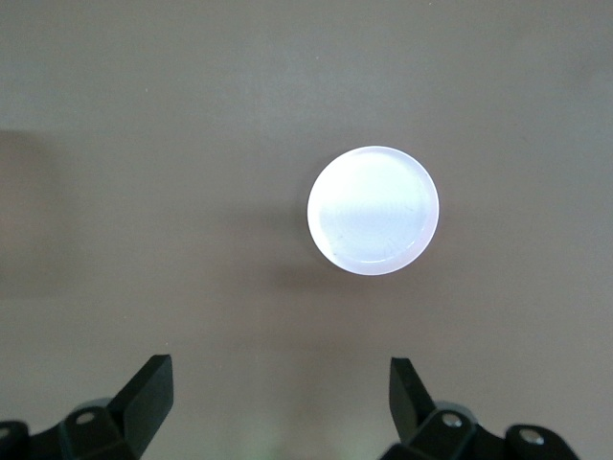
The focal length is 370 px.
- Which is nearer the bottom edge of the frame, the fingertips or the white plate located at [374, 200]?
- the fingertips
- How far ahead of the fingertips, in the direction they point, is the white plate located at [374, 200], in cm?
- 37.1 centimeters
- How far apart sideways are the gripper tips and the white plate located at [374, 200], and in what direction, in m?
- 0.107 meters right
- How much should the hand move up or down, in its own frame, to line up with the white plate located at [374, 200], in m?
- 0.061 meters up
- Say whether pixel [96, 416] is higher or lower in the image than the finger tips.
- lower
